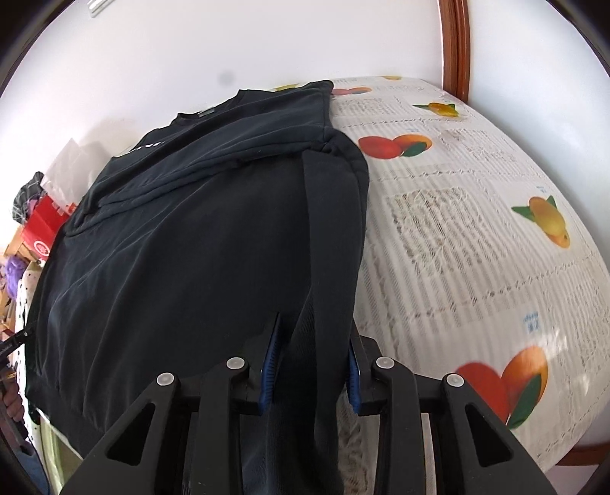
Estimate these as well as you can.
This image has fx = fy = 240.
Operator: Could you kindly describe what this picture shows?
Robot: A dark long garment lies across a pale surface printed with fruit and text, with black gripper jaws reaching in from the bottom of the view.
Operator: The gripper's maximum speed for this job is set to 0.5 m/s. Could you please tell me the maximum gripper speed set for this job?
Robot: It is 0.5 m/s.
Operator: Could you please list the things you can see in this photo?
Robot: I can see a dark garment, a fruit-patterned surface with printed text, black gripper jaws, a red and white bag, and some items at the left edge.
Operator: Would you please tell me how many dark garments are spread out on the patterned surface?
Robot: There is one dark garment spread out on it.
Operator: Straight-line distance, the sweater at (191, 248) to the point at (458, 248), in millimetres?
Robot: Approx. 183 mm
